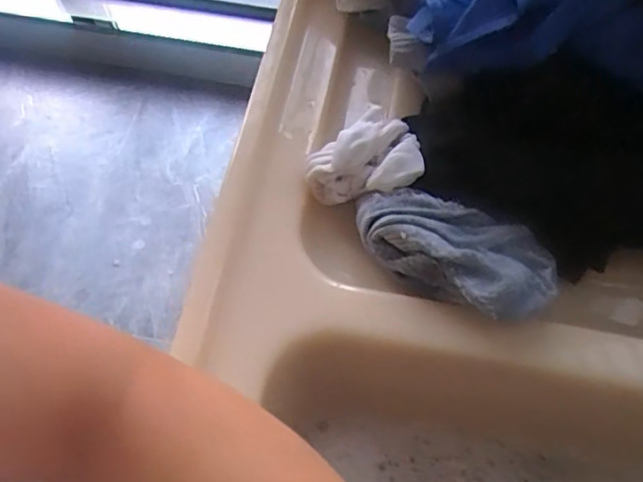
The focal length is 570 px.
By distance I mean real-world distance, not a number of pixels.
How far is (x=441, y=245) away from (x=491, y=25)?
0.416ft

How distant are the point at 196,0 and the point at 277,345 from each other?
1.444 m

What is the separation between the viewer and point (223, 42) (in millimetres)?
1522

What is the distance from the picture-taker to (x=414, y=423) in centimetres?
41.3

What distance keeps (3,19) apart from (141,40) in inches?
13.94

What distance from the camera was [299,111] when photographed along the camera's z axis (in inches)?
15.69

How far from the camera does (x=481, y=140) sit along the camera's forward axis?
0.345 meters

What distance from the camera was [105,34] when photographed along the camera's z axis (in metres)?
1.488

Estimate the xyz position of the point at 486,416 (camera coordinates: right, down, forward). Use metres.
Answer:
(0.110, 0.117, 0.378)

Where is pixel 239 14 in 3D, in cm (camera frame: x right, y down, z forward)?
(-22.4, -61.6, 154.0)

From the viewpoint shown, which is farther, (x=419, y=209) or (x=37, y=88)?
(x=37, y=88)

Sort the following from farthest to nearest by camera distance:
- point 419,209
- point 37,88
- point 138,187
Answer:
point 37,88 → point 138,187 → point 419,209

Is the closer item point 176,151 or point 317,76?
point 317,76

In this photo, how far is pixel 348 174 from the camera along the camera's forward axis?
35.6cm

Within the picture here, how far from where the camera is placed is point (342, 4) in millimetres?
438

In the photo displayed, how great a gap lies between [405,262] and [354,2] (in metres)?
0.223

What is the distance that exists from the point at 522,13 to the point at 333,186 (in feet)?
0.479

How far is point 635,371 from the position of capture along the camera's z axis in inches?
13.19

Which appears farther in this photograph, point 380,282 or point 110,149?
point 110,149

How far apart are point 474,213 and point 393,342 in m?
0.090

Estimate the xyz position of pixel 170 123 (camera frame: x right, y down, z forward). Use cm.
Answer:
(-40.2, -31.4, 151.2)

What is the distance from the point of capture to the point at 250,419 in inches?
9.59

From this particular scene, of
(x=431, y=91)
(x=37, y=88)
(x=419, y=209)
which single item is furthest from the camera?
(x=37, y=88)
